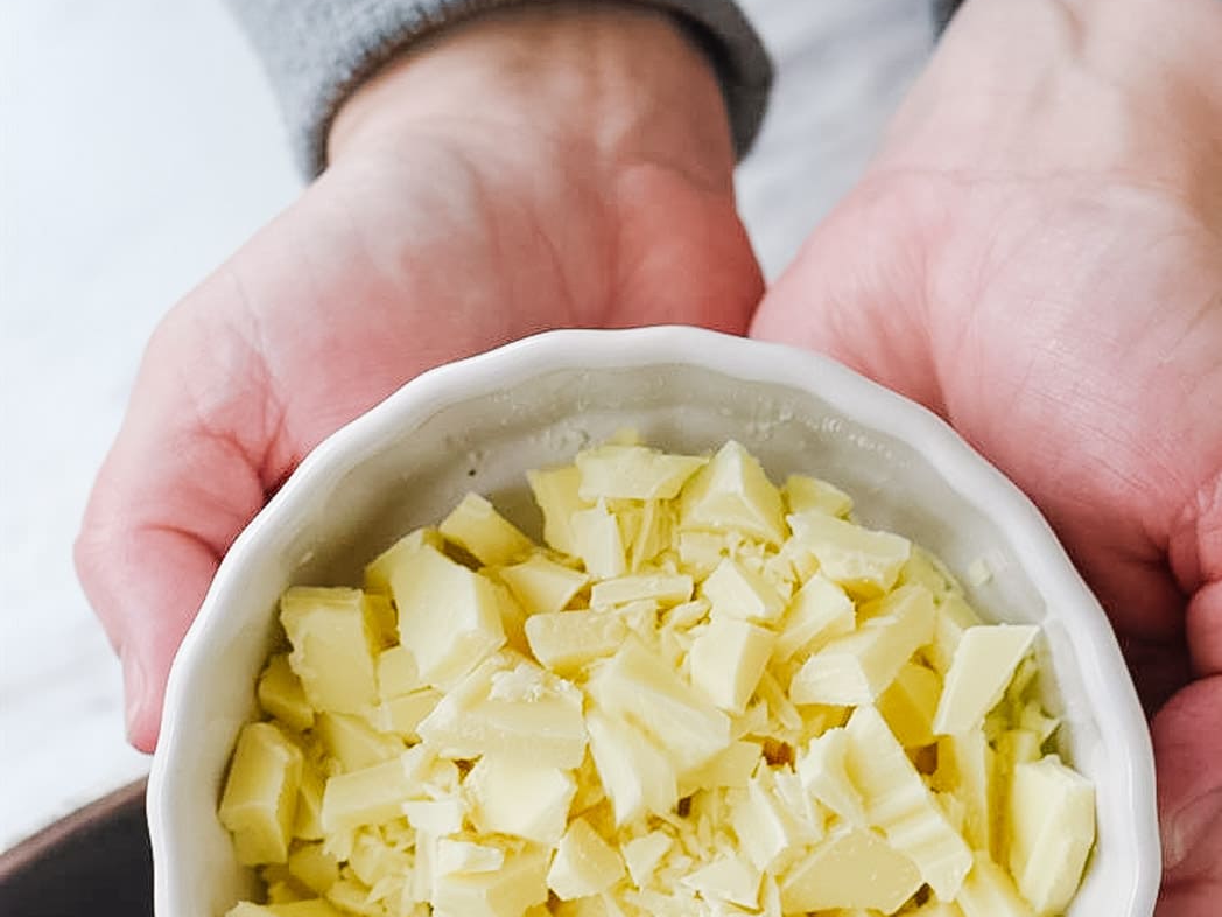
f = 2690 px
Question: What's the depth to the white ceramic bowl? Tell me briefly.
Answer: Close to 390 millimetres.

